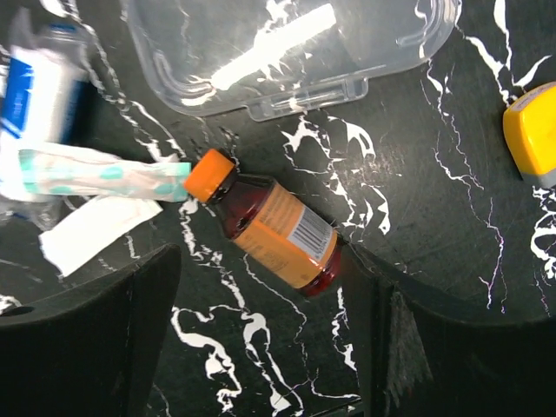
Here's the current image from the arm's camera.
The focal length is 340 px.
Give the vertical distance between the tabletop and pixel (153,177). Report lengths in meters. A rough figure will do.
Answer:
0.02 meters
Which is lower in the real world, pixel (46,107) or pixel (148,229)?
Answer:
pixel (148,229)
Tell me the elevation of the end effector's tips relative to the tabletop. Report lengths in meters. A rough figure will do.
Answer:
0.08 meters
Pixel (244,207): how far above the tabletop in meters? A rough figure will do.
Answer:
0.04 meters
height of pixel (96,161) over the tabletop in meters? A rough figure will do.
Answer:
0.03 meters
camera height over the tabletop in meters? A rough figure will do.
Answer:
0.22 meters
